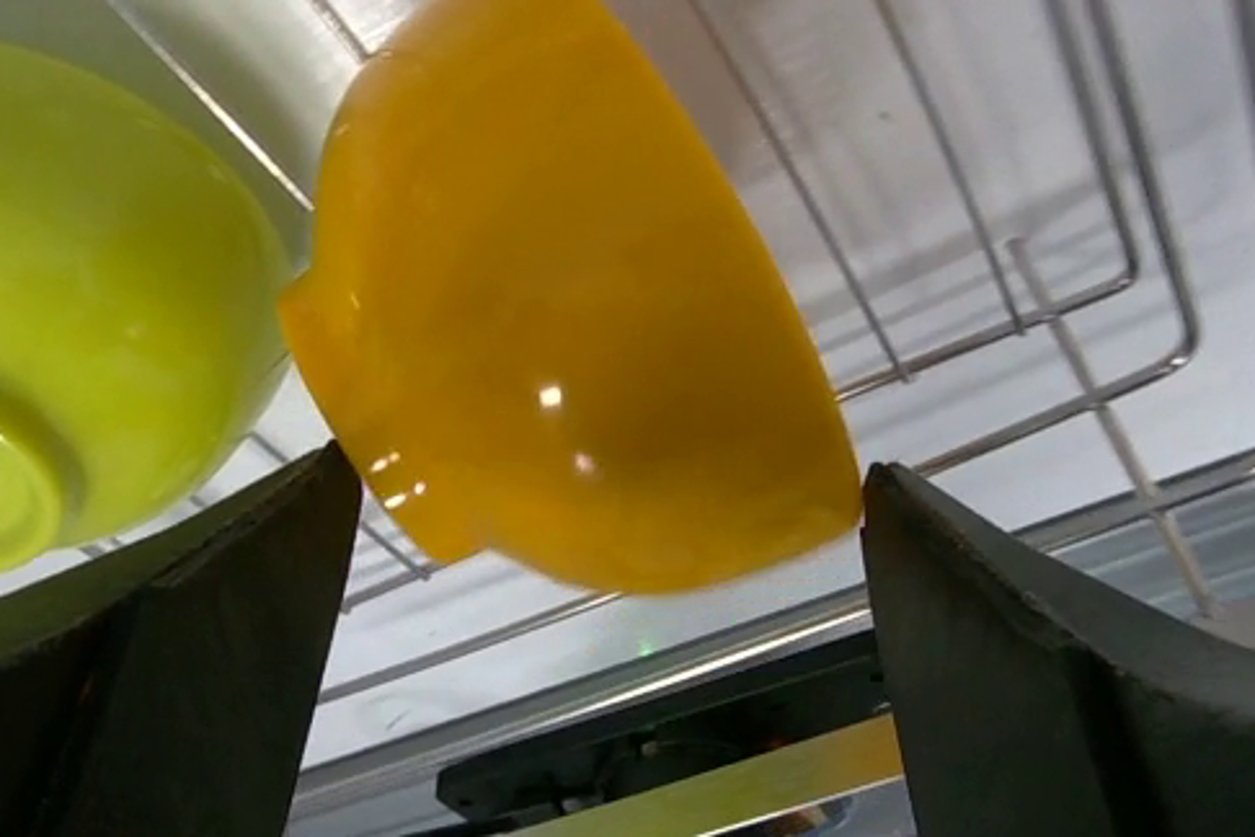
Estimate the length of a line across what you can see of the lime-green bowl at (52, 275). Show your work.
Real size ≈ 8.9 cm
Opposite edges: (56, 63), (56, 546)
Size in the image = 546 − 63 = 483 px
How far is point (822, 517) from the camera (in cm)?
13.2
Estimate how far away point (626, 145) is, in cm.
11.8
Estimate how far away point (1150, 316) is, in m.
0.274
